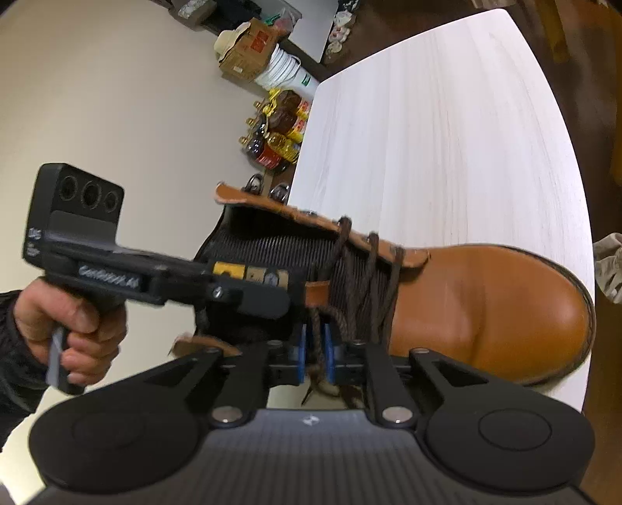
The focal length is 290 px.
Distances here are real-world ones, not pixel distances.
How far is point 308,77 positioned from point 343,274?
2006mm

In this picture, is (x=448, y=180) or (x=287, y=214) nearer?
(x=287, y=214)

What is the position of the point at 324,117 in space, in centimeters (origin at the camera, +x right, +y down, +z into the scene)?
(1.8, -23.9, 42.3)

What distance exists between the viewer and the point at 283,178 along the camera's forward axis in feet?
5.773

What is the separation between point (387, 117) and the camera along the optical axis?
321 millimetres

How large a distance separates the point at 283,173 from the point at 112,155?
1.060 metres

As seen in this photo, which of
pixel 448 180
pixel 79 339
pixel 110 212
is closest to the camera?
pixel 79 339

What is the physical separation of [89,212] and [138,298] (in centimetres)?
9.2

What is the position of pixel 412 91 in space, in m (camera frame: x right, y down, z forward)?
(0.125, -0.220, 0.299)

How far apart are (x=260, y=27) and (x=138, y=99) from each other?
36.49 inches

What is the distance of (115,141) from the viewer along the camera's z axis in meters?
1.152

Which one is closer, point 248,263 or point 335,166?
point 248,263

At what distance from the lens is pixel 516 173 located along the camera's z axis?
191mm

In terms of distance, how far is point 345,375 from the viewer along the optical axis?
91 millimetres

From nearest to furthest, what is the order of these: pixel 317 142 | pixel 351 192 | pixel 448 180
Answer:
pixel 448 180 → pixel 351 192 → pixel 317 142

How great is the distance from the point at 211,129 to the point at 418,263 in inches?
68.83

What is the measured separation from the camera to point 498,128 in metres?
0.208

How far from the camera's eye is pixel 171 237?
1408 millimetres

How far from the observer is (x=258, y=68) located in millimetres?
1478

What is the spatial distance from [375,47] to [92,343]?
2.105 m

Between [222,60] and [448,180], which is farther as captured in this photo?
[222,60]

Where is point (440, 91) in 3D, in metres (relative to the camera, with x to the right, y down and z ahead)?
(0.148, -0.203, 0.267)

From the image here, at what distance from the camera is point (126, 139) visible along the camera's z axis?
119.6 centimetres
